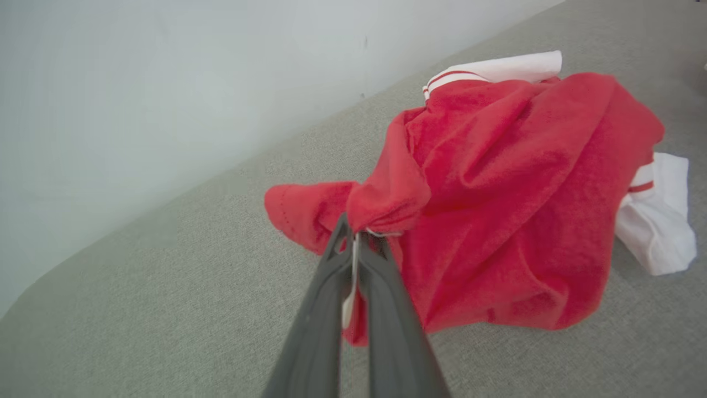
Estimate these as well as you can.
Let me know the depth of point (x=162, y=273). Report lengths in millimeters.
248 mm
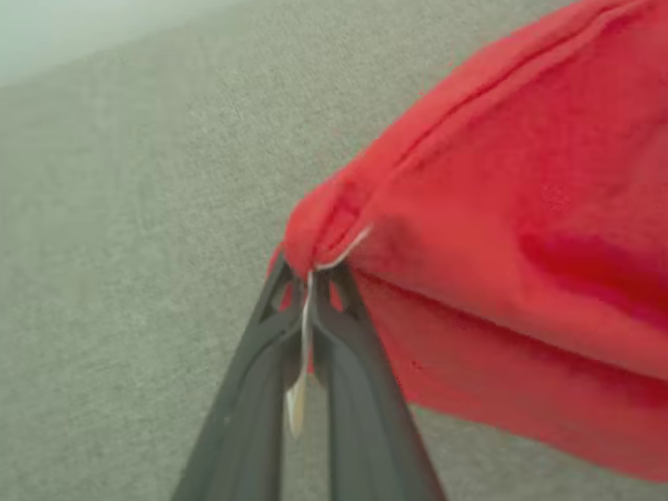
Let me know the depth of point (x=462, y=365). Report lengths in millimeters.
140 mm
